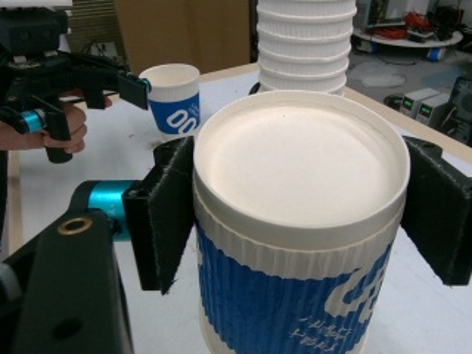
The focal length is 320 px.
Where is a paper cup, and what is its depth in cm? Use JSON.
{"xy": [301, 158], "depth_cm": 9.3}
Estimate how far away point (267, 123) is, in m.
0.104
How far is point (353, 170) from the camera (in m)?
0.090
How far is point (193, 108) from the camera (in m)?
0.439
